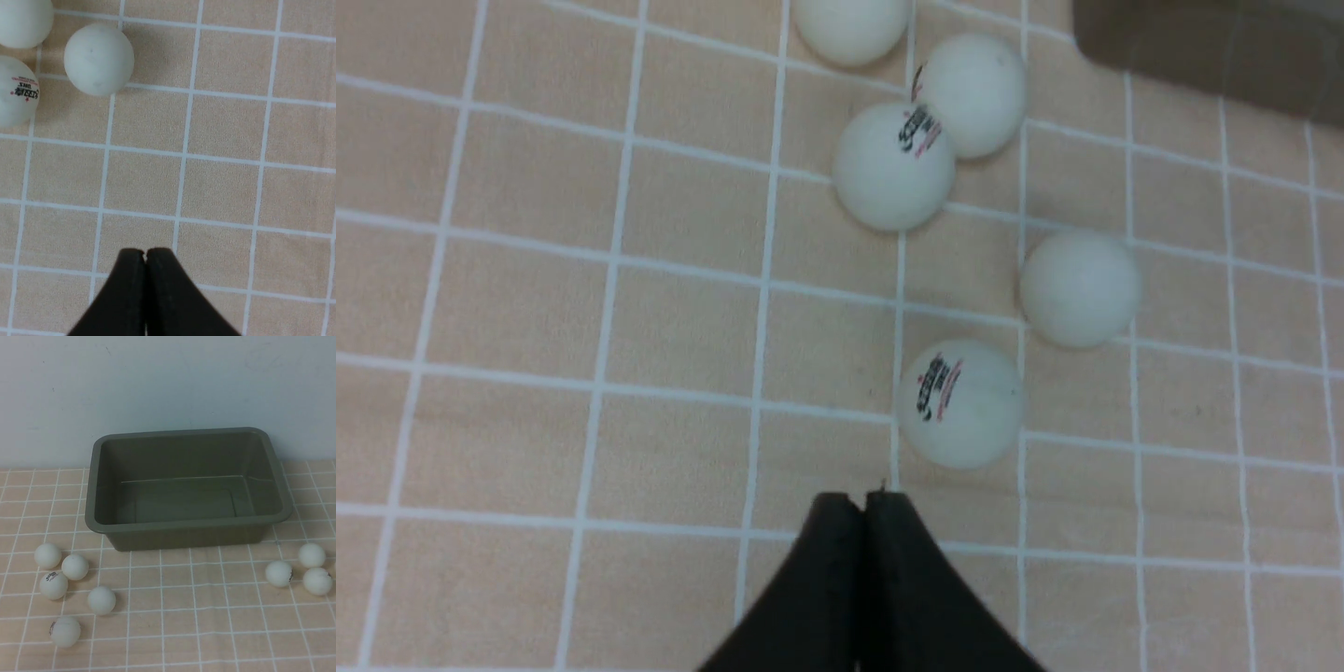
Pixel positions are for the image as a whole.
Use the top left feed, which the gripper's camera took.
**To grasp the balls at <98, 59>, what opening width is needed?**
~3.9 cm

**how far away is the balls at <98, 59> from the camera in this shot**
~24.0 cm

